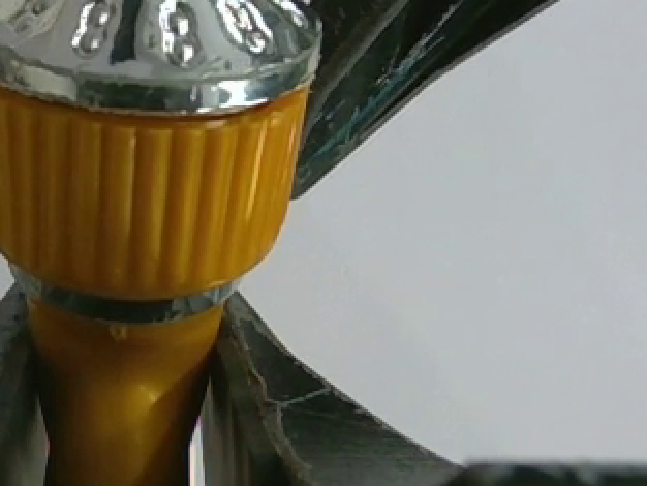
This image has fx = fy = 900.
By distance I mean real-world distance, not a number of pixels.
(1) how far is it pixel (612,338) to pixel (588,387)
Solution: The distance is about 37 millimeters.
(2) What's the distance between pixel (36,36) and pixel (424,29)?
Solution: Best guess: 95 millimeters.
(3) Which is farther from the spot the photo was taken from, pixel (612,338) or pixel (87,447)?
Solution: That's pixel (612,338).
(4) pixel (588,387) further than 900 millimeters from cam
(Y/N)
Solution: N
